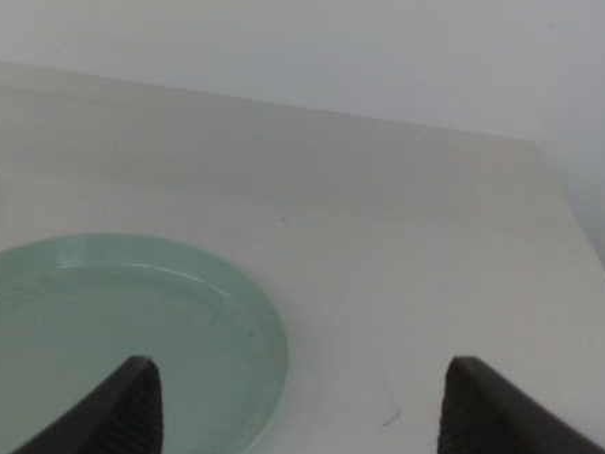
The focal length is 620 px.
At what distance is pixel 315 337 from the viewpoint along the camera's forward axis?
351mm

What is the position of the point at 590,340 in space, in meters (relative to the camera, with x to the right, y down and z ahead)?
(0.175, 0.069, 0.385)

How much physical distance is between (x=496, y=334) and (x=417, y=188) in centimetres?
17.5

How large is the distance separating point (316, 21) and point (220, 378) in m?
0.395

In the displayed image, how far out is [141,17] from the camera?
599mm

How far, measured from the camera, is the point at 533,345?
0.374 metres

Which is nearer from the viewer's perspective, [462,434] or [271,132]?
[462,434]

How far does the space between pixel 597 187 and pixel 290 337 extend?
0.460m

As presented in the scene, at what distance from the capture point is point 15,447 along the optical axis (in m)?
0.262

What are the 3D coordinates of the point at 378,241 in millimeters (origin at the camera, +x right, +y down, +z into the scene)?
(54, 11, 445)

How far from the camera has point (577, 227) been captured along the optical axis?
0.505 meters

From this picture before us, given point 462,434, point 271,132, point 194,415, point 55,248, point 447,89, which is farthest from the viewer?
point 447,89

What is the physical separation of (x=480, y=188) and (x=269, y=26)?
25.1 centimetres

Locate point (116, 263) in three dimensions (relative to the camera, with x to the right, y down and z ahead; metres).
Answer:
(-0.113, 0.022, 0.369)

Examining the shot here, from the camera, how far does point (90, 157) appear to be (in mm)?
487

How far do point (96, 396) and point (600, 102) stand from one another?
632 mm

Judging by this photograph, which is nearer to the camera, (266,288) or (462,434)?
(462,434)

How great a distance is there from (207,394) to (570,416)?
7.41 inches

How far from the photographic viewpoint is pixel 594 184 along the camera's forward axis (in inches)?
26.16

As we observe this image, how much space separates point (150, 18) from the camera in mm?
599

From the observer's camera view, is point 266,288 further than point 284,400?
Yes

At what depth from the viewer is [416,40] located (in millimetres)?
596

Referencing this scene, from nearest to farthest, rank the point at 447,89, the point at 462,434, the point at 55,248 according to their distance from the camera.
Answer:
the point at 462,434
the point at 55,248
the point at 447,89
